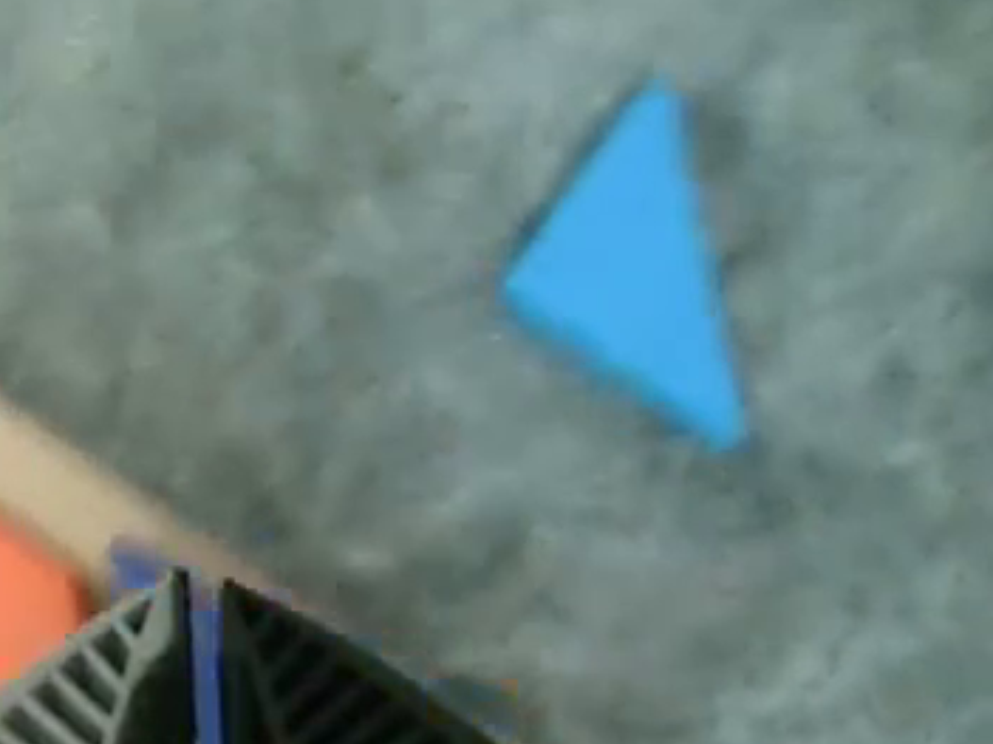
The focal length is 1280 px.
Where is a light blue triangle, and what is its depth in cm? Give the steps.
Position in the image: (615, 281)
Endpoints: (511, 303), (710, 262)
Span in the image = sqrt((710 - 511)**2 + (303 - 262)**2) = 203 px
Actual span ~ 2.2 cm
Depth = focal length * actual span / span in the image = 1280 * 2.2 / 203 = 13.9 cm
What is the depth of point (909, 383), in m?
0.142
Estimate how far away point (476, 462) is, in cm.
14.6
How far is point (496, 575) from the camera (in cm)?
14.3
